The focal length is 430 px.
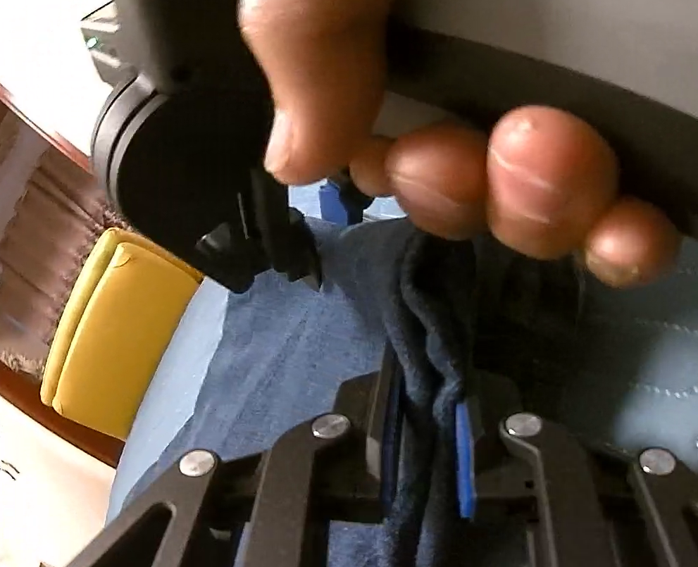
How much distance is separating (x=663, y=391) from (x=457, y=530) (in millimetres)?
67

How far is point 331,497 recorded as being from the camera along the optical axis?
0.07m

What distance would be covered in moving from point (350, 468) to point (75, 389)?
196.1cm

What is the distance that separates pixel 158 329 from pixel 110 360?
256 millimetres

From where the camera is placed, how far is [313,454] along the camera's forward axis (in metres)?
0.07

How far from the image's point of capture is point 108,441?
8.654ft

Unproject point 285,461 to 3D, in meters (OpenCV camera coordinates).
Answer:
(-0.012, 0.031, 0.071)

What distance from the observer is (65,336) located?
60.90 inches

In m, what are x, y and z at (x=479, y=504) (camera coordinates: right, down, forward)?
(0.020, 0.038, 0.065)

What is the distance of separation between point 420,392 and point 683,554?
0.230ft

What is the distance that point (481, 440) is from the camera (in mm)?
75

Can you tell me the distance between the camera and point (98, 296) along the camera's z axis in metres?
1.55

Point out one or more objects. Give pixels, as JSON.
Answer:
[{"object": "pants", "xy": [432, 329]}]

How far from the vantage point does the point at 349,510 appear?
70 millimetres

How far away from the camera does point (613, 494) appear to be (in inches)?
2.33
